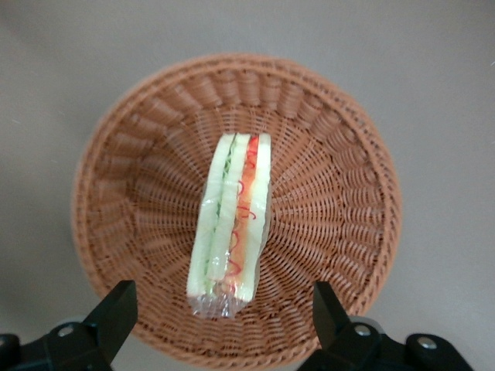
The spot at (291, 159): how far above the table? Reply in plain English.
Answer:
Its height is 0.016 m.
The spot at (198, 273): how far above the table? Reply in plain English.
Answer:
Its height is 0.129 m.
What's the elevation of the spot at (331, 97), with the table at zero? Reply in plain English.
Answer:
It's 0.057 m up.
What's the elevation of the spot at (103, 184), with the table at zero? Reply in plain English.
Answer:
Its height is 0.037 m.
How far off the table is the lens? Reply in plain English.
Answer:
The camera is at 0.313 m.
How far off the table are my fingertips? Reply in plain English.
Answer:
The tips are 0.161 m up.
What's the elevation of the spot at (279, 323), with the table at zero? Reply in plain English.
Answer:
It's 0.031 m up.
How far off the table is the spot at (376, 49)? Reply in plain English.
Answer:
Its height is 0.000 m.
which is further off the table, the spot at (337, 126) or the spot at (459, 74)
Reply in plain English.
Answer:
It's the spot at (337, 126).
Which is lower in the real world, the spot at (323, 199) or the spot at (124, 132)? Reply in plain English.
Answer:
The spot at (323, 199) is lower.
